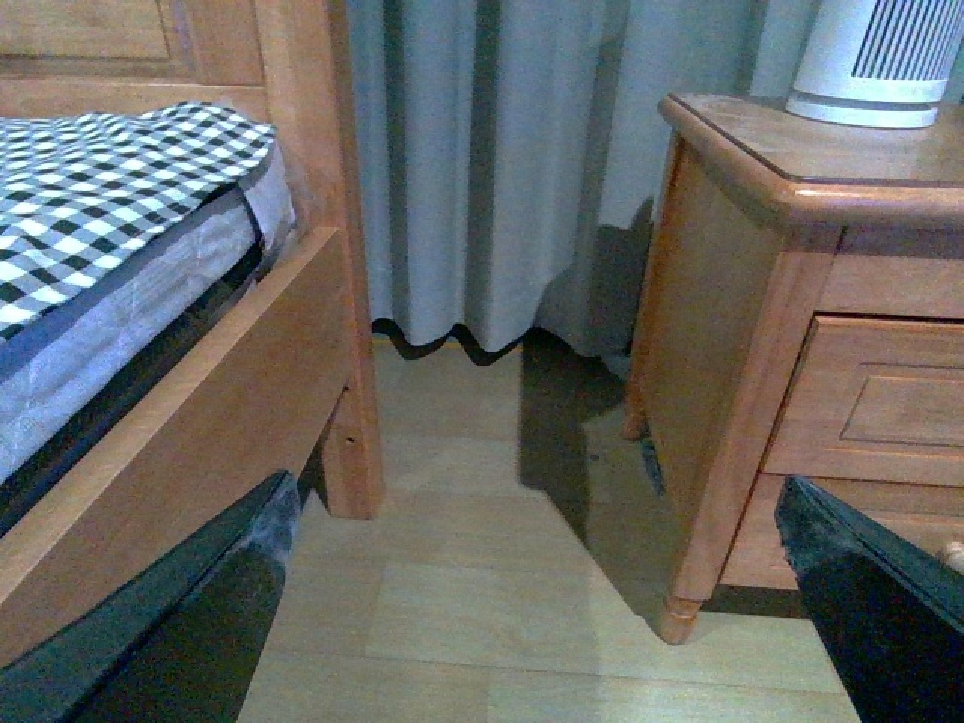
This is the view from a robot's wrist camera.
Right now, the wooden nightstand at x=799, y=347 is 15.5 inches from the gripper tips.
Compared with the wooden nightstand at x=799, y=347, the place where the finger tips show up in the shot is lower.
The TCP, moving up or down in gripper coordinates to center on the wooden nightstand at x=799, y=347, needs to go 5.1 inches down.
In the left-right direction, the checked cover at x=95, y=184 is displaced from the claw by 8.8 inches left.
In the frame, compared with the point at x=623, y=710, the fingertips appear higher.
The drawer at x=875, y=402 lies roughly 17.3 inches from the fingertips.
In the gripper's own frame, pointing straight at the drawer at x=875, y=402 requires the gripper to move down.
